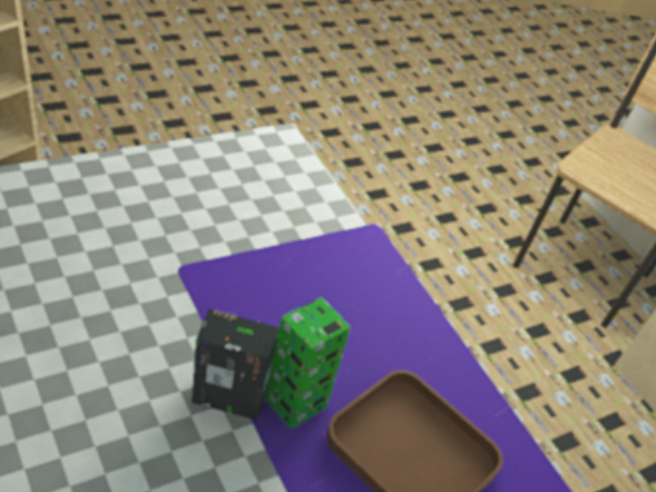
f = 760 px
Q1. Not the pixel distance, the real one: how far is the tray at (414, 451) from the surface at (457, 491)? No need to be exact.
A1. 0.09m.

Q2. Which sits in front relative to the camera, the box at (306, 361) or the surface at (534, 418)?
A2. The box at (306, 361).

Q3. Guess how far the surface at (400, 440) is from the lens. No need to be exact.
A3. 1.14m.

Q4. How much distance separates the camera from the surface at (385, 208)? No need to be exact.
A4. 2.87m.

Q5. camera to the tray at (414, 451) distance pls
No need to be exact.
A5. 1.13m.

Q6. Less than 0.61m from the camera: is that where the surface at (457, 491) is? Write 1 for yes and 0 for no.
A6. 0

Q7. dist the surface at (10, 461) to the box at (306, 361)? No need to be exact.
A7. 0.42m.

